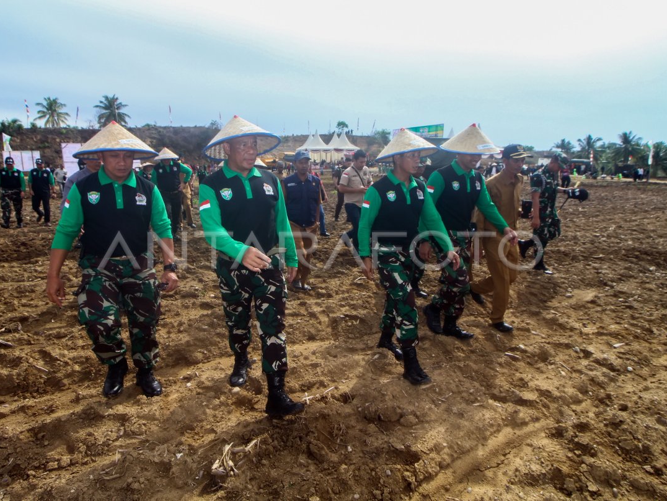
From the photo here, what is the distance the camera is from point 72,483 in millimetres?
2355

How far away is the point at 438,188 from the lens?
14.0ft

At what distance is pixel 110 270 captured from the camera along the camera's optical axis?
2988 mm

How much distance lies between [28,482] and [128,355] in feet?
5.51

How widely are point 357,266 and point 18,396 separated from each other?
499 cm

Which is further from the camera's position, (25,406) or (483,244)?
(483,244)

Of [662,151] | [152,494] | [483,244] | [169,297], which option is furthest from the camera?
[662,151]

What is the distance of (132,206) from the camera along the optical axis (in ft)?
9.98

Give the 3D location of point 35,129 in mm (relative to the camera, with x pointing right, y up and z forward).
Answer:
(-29817, 12097, 39811)

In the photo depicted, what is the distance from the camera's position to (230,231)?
2.98 metres

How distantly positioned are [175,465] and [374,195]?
8.11ft

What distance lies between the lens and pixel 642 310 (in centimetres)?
517

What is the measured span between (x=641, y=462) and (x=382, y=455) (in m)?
1.65

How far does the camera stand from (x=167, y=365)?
3.79 metres

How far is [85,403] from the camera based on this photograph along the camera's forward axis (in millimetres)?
3121

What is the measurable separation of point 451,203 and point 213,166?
3480 centimetres

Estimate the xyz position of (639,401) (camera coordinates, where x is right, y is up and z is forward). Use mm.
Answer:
(2383, -1180, 3267)

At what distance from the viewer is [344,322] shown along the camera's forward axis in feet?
15.6

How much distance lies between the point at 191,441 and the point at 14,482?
1.02 metres

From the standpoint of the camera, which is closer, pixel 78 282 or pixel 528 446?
pixel 528 446

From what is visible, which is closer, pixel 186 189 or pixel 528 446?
pixel 528 446

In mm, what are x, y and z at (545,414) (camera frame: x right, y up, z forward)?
(1593, -1234, 3135)

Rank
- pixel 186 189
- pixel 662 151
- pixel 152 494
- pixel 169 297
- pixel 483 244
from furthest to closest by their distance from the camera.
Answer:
pixel 662 151
pixel 186 189
pixel 169 297
pixel 483 244
pixel 152 494
